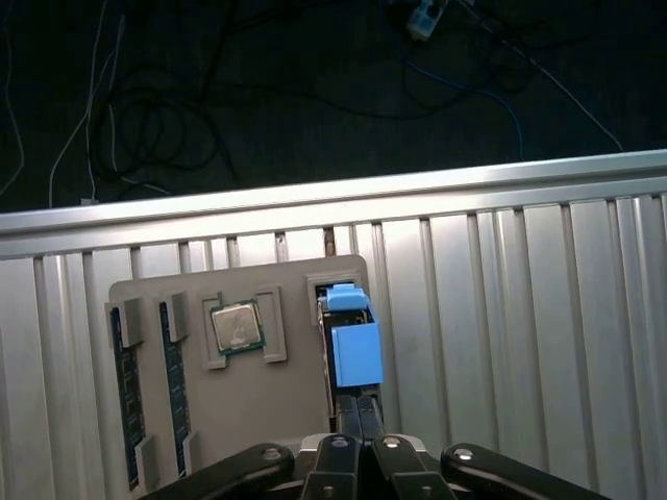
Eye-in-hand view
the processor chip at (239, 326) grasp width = 3.5 centimeters
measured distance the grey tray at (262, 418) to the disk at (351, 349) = 18.6 centimeters
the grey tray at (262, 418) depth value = 32.9 centimeters
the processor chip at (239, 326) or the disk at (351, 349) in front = the disk
